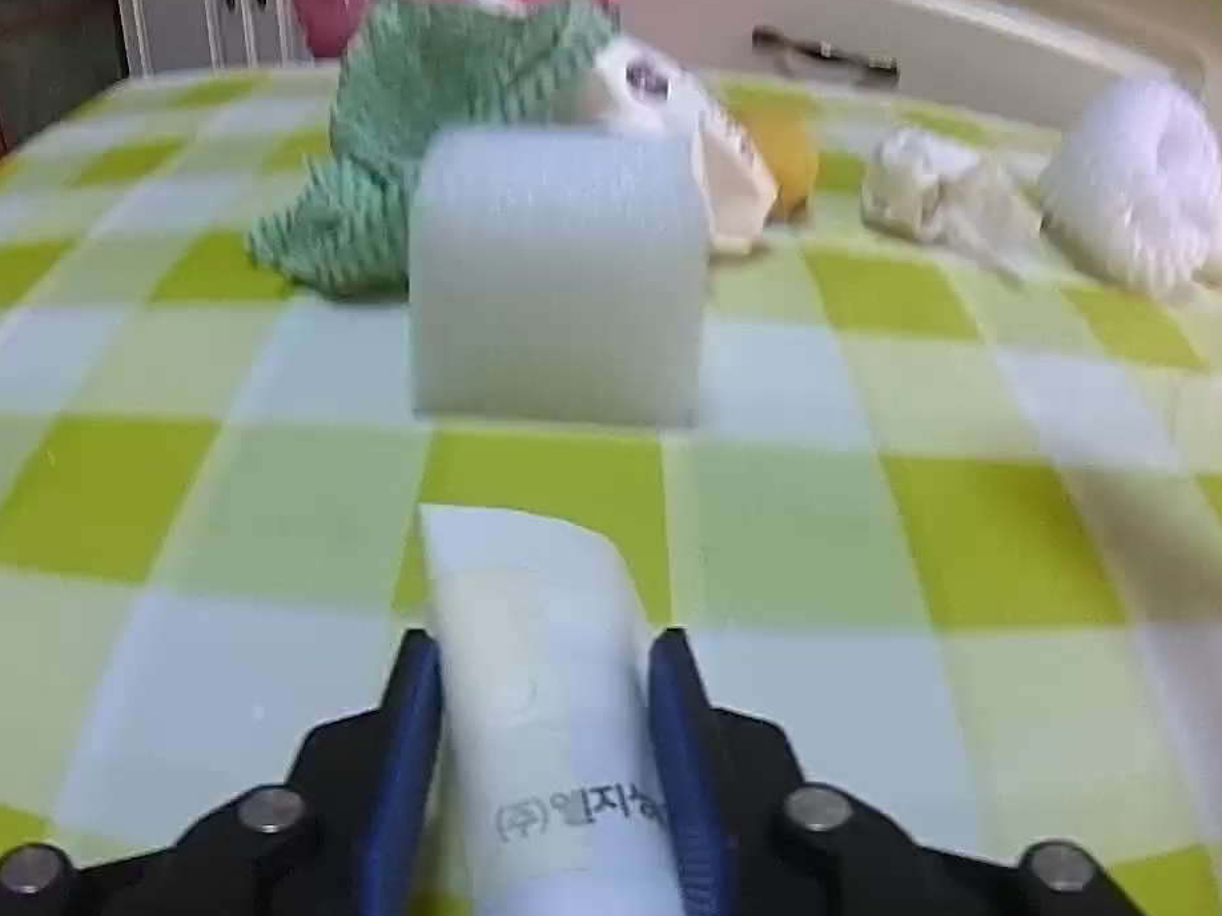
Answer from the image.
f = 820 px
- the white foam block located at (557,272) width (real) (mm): 70
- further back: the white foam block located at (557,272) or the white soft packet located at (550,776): white foam block
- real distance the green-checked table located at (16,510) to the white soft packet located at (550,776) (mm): 157
